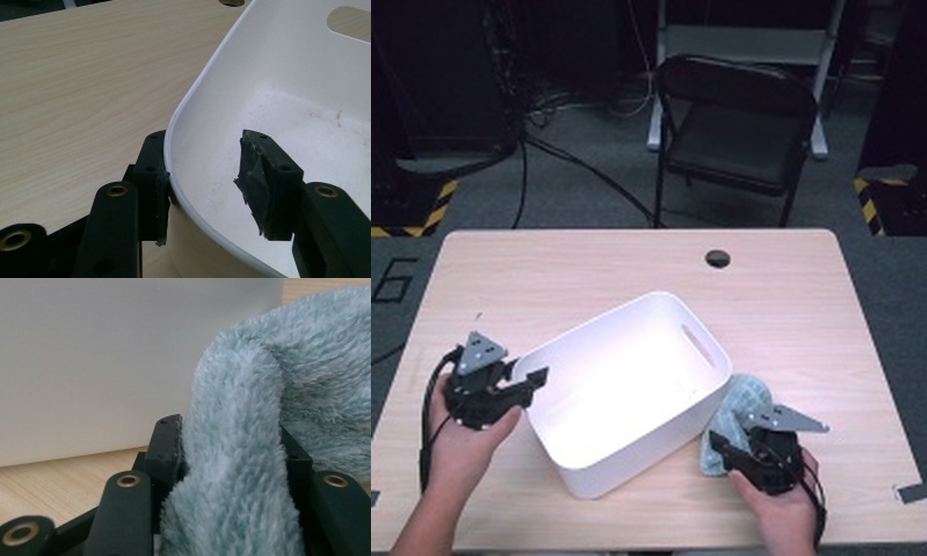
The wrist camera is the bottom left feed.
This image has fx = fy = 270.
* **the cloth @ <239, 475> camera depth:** 6.4 cm
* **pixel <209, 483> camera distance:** 6.6 cm
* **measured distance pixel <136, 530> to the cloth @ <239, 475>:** 2.6 cm
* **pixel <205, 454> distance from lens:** 7.2 cm
